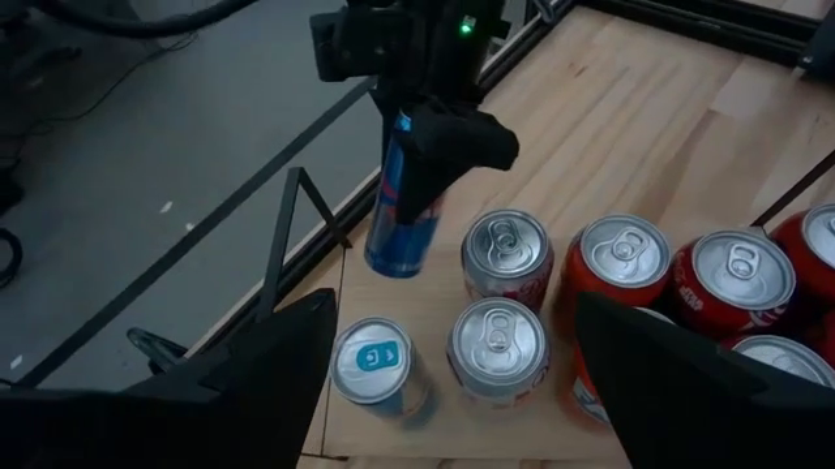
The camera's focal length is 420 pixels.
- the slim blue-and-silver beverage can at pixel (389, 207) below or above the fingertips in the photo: Above
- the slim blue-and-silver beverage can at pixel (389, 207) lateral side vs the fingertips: Left
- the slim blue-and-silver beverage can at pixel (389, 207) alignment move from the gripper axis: Left 3 cm; down 3 cm
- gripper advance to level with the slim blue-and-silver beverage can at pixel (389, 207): 20 cm
